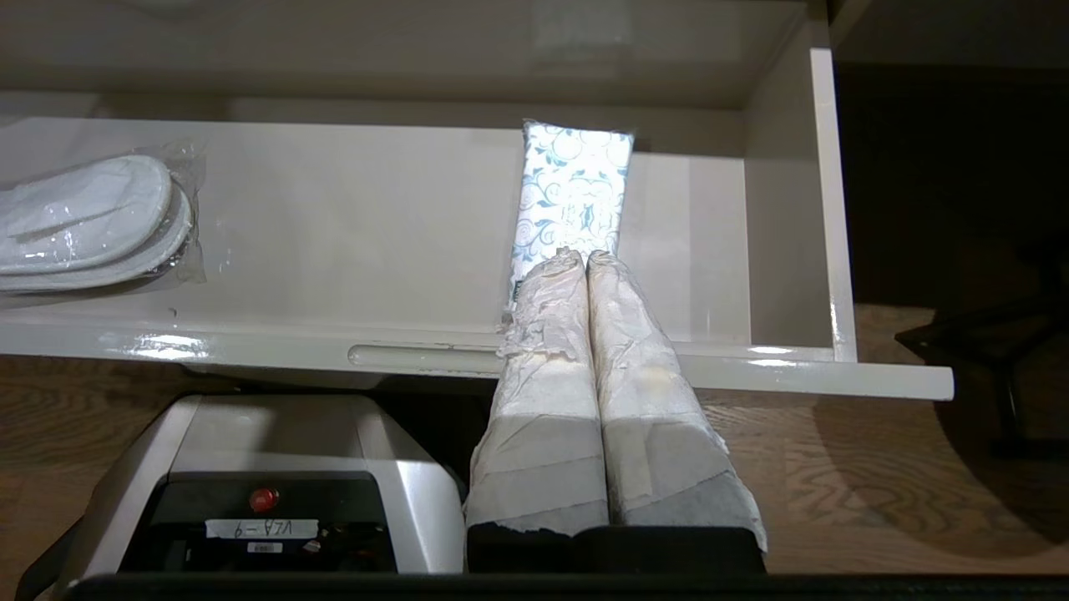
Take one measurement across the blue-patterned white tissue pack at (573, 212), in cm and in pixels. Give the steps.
True span ≈ 9.6 cm
Edge pixels: (519, 208), (619, 217)
Apparent span = √((619 - 519)² + (217 - 208)²) = 100 px
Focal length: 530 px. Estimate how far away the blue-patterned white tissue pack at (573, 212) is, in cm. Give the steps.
Distance = focal length × true span / apparent span = 530 × 9.6 / 100 = 50.9 cm
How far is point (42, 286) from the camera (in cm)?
51.4
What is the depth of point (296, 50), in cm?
49.4
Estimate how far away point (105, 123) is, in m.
0.58
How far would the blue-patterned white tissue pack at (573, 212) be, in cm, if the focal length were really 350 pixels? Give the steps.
Distance = focal length × true span / apparent span = 350 × 9.6 / 100 = 33.6 cm
